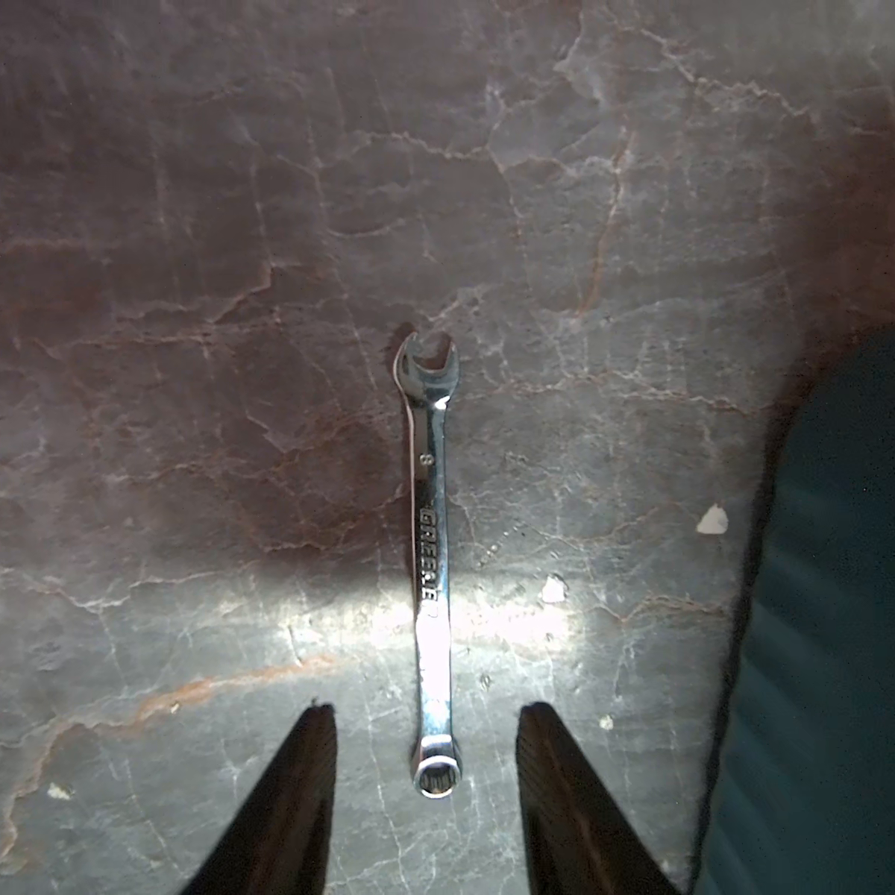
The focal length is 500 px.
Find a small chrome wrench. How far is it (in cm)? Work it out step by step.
Location: (429, 386)
Opposite edges: (426, 367), (427, 796)
Size in the image = √((427 - 426)² + (796 - 367)²) = 429 px
Physical size ≈ 11.5 cm
Distance from the camera = focal length · physical size / size in the image = 500 · 11.5 / 429 = 13.4 cm
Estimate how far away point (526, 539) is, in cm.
13.7
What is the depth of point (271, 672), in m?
0.14
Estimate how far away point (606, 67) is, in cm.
11.9
